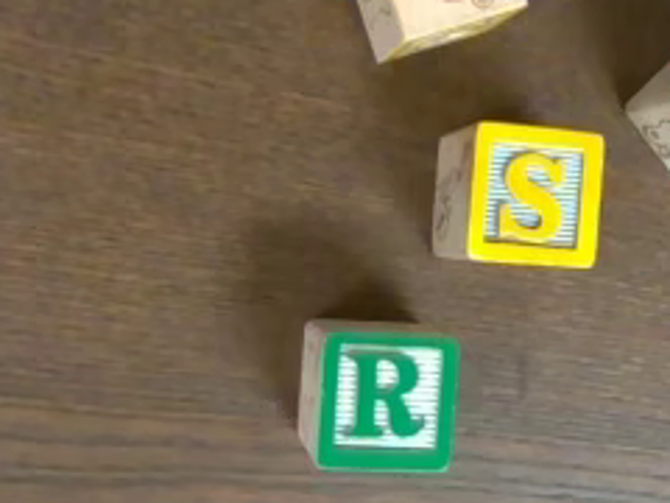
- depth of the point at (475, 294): 232 mm
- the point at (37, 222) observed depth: 215 mm
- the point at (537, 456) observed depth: 235 mm
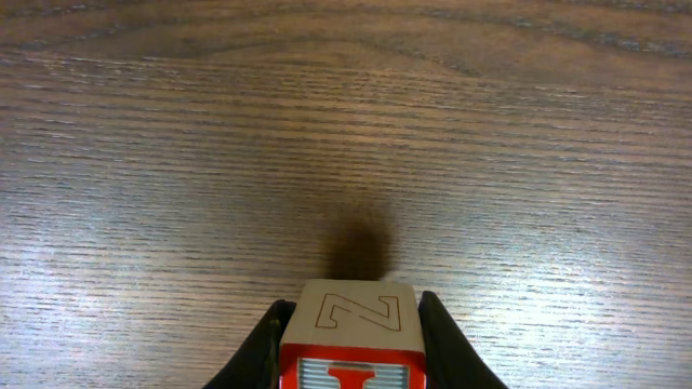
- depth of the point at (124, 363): 120 mm
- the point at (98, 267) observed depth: 109 mm
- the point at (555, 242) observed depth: 108 mm
